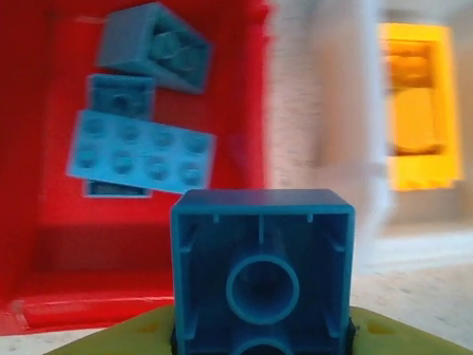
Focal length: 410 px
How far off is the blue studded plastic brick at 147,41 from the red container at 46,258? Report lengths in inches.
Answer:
Best guess: 5.0 inches.
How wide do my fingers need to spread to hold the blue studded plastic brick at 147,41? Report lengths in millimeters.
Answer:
About 35 millimeters across.
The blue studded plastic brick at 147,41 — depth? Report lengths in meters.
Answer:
The blue studded plastic brick at 147,41 sits about 0.205 meters away.
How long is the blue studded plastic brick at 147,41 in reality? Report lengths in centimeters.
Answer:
Somewhere around 5.9 centimeters.
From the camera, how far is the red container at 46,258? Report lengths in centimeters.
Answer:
I'd estimate 22.1 centimeters.
